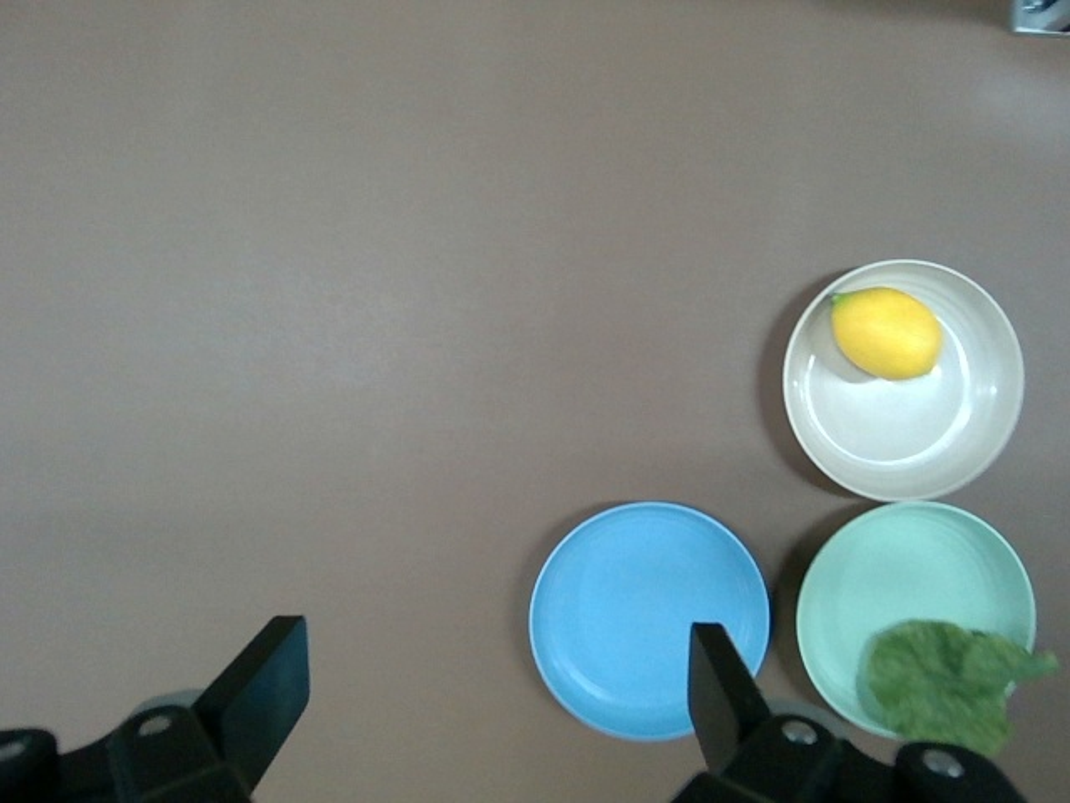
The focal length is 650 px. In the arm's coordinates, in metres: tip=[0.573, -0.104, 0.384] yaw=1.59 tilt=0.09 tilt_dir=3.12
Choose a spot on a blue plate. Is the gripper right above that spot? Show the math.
Blue plate: at (651, 621)
Where the gripper would land: (527, 484)
Error right in the image ≈ 0.103 m
Error up in the image ≈ -0.118 m
Image right, in the arm's axes = (cos(yaw), sin(yaw)) = (cos(1.59), sin(1.59)) = (-0.019, 1.000)
Image up, in the arm's axes = (-sin(yaw), cos(yaw)) = (-1.000, -0.019)
Move = error right · image right + error up · image up = 0.103 · (-0.019, 1.000) + (-0.118) · (-1.000, -0.019) = (0.116, 0.105) m
New position = tip + move = (0.573, -0.104) + (0.116, 0.105) = (0.689, 0.001) m
Length of the move = √(0.116² + 0.105²) = 0.156 m
Lined up (within 0.02 m)? 0.156 ≥ 0.02, so no
